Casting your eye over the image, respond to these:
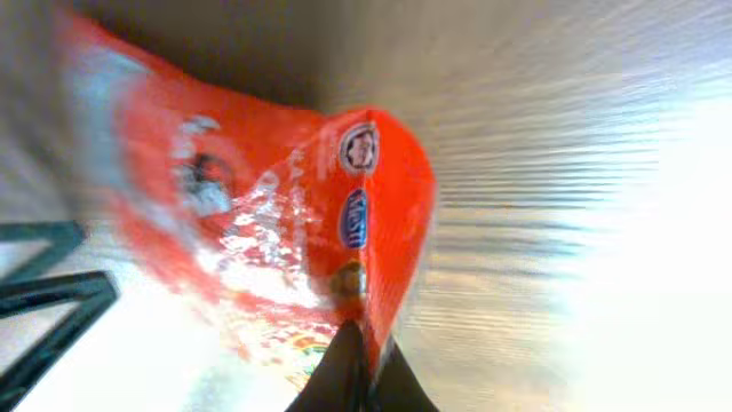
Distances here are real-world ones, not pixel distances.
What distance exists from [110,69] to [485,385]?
0.21 metres

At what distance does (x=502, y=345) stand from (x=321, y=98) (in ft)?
0.40

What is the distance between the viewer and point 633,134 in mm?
100

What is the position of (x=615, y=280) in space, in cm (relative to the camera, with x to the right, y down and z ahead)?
(8.4, 2.5, 12.2)

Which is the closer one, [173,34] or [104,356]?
[173,34]

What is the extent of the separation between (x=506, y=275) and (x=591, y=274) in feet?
0.09

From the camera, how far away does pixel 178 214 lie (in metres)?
0.17

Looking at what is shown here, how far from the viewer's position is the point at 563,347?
143 mm

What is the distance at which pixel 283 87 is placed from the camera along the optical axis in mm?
128

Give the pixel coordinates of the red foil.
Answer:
(286, 218)

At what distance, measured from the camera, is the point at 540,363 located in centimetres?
15.1

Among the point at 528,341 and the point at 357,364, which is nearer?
the point at 357,364

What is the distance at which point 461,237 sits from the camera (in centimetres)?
13.4

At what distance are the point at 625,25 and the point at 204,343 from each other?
0.857 ft

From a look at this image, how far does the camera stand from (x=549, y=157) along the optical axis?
4.34 inches

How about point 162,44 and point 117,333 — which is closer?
point 162,44

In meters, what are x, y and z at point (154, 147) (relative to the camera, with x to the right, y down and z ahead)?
(-0.091, -0.025, 0.162)

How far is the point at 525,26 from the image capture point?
0.315 feet
